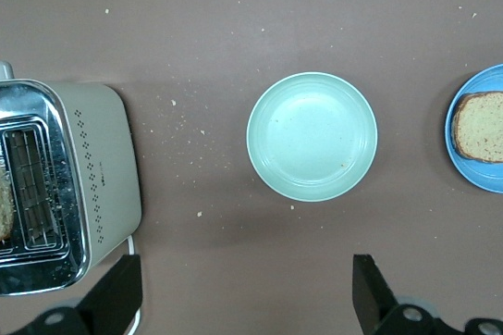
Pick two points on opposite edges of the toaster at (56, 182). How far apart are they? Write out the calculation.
True size ~ 24.0 cm
Opposite edges: (56, 82), (56, 288)
Size in pixels = 288 - 82 = 206 px
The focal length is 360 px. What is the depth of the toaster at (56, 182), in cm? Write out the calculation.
Distance = focal length * true size / size in pixels = 360 * 24.0 / 206 = 41.9 cm
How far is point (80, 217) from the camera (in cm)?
41.0
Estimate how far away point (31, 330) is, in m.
0.098
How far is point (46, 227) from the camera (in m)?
0.422
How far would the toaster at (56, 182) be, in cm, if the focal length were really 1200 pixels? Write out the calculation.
Distance = focal length * true size / size in pixels = 1200 * 24.0 / 206 = 139.8 cm
